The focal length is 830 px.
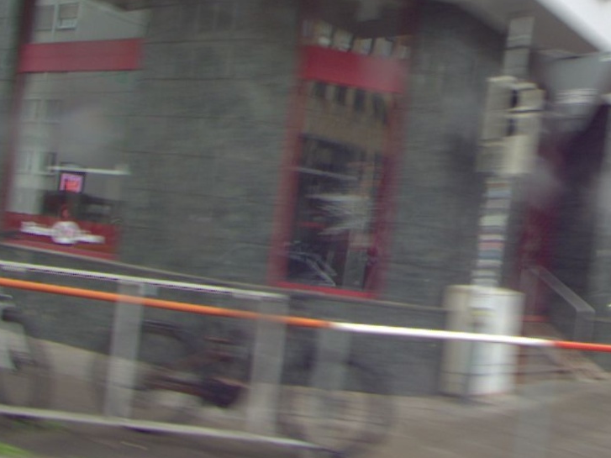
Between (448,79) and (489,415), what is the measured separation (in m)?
3.13

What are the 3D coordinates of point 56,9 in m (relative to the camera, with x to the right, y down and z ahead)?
(-2.96, -2.58, 11.20)

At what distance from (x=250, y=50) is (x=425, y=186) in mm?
2044

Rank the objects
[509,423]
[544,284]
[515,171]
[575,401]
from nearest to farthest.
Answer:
[509,423]
[515,171]
[575,401]
[544,284]

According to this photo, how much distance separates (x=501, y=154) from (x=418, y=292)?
1519mm

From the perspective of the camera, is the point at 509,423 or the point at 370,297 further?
the point at 370,297

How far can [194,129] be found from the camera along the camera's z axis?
8.47m

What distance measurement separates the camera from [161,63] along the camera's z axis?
8.88 metres

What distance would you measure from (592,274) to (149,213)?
5.93 meters

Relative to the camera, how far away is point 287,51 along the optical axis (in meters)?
8.08

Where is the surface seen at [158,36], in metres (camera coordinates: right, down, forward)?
(-1.42, -1.85, 8.92)

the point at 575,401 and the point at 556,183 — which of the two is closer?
the point at 575,401

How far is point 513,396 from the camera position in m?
8.32

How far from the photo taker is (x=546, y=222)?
448 inches

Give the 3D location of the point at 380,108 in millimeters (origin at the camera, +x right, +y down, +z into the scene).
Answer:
(1319, -1984, 14418)

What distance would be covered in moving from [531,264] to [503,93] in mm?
4796

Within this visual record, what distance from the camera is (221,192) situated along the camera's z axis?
8.11 metres

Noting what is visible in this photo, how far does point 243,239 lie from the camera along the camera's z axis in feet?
26.3

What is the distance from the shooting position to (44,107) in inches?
438

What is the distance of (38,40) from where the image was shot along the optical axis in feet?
34.8

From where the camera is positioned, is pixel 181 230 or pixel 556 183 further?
pixel 556 183

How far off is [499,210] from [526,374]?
252cm

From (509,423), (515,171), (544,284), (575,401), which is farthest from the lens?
(544,284)
